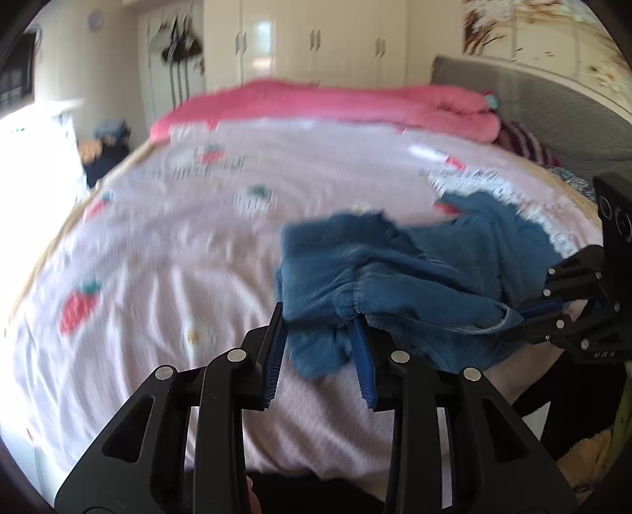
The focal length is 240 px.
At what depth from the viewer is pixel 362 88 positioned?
7.850 ft

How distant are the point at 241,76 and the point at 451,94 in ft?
7.041

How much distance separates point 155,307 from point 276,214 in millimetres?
193

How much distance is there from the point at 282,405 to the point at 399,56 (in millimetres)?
3384

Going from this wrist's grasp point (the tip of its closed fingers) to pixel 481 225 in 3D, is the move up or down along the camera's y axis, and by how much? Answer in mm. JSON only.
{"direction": "up", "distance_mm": 66}

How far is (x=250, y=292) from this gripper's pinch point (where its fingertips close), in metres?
0.092

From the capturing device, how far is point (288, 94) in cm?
72.1

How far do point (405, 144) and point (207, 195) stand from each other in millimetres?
523

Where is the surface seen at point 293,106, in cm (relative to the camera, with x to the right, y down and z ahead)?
(-7.2, -47.8, 69.5)

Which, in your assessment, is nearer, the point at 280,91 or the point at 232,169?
the point at 232,169

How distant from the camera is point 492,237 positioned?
0.219 meters

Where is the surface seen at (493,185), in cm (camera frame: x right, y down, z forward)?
(41.8, -15.7, 44.5)

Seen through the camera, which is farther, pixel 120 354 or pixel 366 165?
pixel 366 165

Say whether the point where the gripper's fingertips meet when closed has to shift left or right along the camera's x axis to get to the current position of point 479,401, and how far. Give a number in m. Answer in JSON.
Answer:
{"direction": "right", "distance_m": 0.049}

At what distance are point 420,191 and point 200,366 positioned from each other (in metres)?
0.408

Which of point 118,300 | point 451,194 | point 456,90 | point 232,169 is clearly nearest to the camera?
point 118,300

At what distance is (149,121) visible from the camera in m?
2.391

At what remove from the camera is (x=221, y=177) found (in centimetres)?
39.3

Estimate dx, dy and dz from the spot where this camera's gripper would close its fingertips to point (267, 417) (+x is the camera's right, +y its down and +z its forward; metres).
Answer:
(-0.033, 0.078, 0.005)

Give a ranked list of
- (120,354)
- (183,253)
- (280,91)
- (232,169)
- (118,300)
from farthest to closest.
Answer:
(280,91) → (232,169) → (183,253) → (118,300) → (120,354)

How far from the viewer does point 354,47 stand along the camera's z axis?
2013 millimetres

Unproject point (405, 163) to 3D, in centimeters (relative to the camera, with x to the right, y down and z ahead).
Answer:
(19.7, -19.4, 48.3)

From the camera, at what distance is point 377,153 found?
0.516 metres

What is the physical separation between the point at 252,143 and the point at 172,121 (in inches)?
16.76

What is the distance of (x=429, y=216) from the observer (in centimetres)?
33.1

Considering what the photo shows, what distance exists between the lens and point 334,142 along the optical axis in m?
0.557

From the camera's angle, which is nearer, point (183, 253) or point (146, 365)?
point (146, 365)
